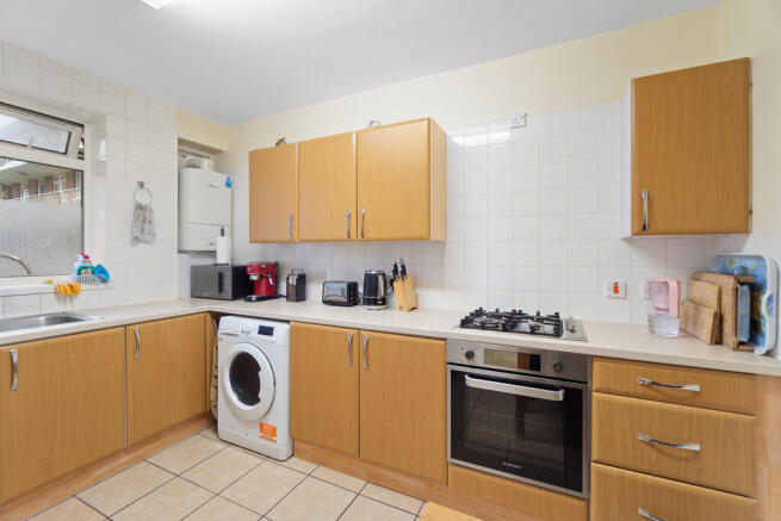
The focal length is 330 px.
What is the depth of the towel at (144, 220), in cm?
249.9
